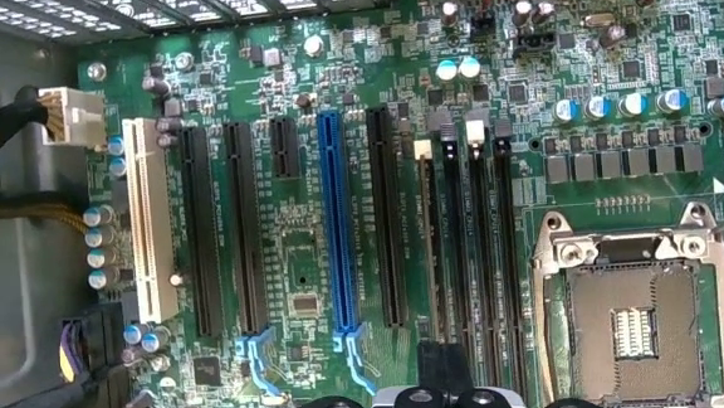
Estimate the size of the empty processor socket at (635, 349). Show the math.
Physical size: about 5.8 cm
Edge pixels: (630, 264), (639, 406)
Size in pixels = sqrt((639 - 630)^2 + (406 - 264)^2) = 142 px
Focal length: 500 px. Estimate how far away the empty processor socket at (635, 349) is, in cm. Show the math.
Distance from the camera = focal length * physical size / size in pixels = 500 * 5.8 / 142 = 20.4 cm
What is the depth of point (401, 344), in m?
0.211
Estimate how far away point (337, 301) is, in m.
0.204
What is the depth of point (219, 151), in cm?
21.7
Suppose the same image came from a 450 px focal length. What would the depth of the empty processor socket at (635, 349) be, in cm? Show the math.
Distance from the camera = focal length * physical size / size in pixels = 450 * 5.8 / 142 = 18.4 cm
